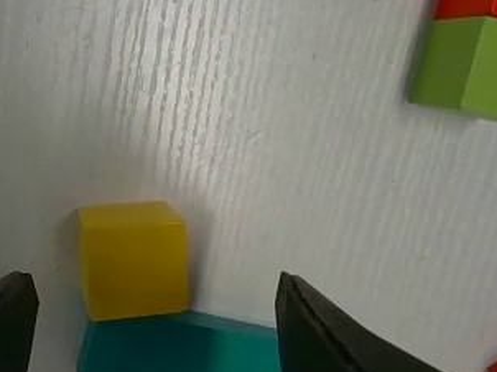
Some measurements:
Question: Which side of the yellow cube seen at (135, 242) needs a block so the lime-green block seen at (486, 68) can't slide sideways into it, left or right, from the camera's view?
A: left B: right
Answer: B

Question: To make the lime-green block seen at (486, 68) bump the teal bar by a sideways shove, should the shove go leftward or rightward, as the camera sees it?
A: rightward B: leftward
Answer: B

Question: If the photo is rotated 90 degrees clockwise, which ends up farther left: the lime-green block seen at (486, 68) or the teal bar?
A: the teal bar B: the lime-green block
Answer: A

